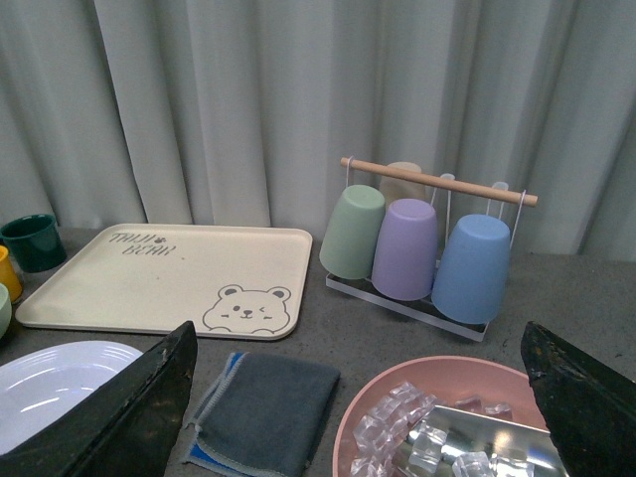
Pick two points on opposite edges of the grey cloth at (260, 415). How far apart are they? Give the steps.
Physical size ≈ 12.5 cm
Endpoints: (203, 397), (320, 434)
Size in the image = √((320 - 203)² + (434 - 397)²) = 123 px
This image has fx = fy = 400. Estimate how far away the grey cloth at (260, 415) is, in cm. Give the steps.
Distance = focal length × physical size / size in the image = 400 × 12.5 / 123 = 40.7 cm
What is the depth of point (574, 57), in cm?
56.4
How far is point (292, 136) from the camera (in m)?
0.635
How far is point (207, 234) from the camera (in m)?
0.724
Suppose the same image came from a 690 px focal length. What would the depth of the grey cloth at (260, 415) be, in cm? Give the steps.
Distance = focal length × physical size / size in the image = 690 × 12.5 / 123 = 70.1 cm
